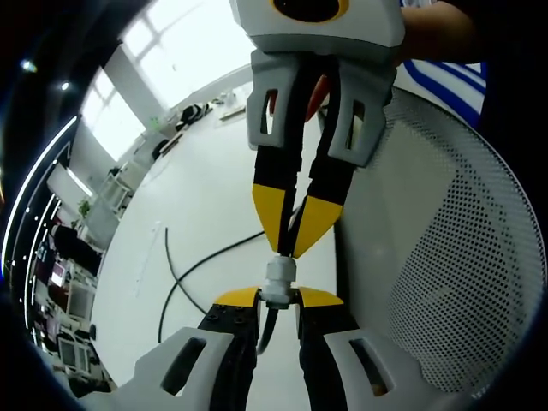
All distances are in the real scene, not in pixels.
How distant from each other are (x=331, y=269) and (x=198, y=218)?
14.62 inches

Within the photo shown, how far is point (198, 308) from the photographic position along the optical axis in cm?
30.4

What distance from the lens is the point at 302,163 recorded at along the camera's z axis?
1.415 ft

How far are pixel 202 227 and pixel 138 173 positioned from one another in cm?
303.1

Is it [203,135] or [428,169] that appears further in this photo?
[203,135]

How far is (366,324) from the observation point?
0.195 metres

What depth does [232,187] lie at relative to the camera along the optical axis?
487 millimetres

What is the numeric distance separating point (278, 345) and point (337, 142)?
0.282 m

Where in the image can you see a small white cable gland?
(278, 277)

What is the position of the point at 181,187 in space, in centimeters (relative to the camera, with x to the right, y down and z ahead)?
(-36.1, -7.0, 62.0)

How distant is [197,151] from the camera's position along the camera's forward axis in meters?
0.779

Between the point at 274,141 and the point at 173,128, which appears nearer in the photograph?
the point at 274,141

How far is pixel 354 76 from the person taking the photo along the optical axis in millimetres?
67

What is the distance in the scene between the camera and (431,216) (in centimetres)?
12.1

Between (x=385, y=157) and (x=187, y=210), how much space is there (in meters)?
0.533

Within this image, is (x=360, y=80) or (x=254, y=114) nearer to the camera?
(x=360, y=80)

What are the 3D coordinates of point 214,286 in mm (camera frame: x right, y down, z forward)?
(-126, 161, 324)

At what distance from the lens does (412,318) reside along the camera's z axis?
0.127m
